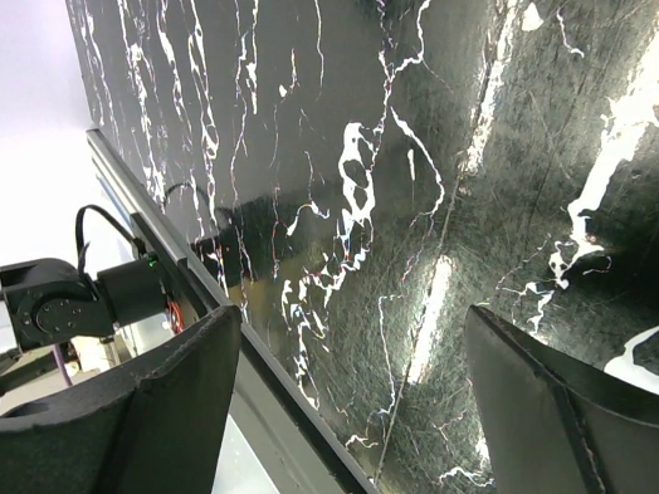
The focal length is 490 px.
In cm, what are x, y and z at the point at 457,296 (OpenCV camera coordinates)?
(4.7, 1.8, 17.9)

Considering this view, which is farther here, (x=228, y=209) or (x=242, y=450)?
(x=242, y=450)

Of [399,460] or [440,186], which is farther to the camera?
[399,460]

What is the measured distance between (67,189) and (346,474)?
62.4 cm

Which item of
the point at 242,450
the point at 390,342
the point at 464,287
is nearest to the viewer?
the point at 464,287

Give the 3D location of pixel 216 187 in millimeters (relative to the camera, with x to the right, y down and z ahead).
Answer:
(-79, -41, 352)

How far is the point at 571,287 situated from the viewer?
0.450ft

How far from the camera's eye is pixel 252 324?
0.378 metres

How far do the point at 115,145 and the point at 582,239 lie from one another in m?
0.573

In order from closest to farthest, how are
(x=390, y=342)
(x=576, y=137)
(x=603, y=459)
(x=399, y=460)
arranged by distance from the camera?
1. (x=603, y=459)
2. (x=576, y=137)
3. (x=390, y=342)
4. (x=399, y=460)

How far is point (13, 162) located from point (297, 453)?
0.573 meters

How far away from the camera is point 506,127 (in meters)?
0.140

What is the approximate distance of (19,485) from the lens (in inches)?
2.20

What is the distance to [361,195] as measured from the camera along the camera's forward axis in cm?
21.0

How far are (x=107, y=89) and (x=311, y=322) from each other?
1.302 ft

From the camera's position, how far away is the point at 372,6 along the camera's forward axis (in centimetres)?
17.1

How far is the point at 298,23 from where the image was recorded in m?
0.210

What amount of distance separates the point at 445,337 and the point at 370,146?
81 mm

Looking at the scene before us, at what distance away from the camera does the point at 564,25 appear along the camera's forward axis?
118 mm

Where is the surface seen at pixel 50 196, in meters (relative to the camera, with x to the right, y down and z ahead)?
(-0.405, -0.073, 0.736)

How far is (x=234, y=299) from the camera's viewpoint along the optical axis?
395 mm

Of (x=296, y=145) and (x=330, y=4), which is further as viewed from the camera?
(x=296, y=145)
